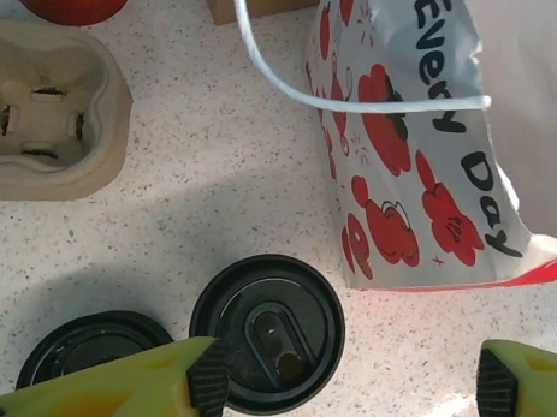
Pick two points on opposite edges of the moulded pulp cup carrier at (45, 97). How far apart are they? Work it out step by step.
True size ~ 11.0 cm
Opposite edges: (45, 25), (45, 200)
Size in the image = 200 - 25 = 175 px
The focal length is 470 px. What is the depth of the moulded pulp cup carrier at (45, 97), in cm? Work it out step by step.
Depth = focal length * true size / size in the image = 470 * 11.0 / 175 = 29.5 cm
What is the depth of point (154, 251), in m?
0.361
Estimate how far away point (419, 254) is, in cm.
23.8
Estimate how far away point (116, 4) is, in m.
0.383
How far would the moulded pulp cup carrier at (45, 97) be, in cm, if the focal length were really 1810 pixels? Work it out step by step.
Depth = focal length * true size / size in the image = 1810 * 11.0 / 175 = 113.8 cm
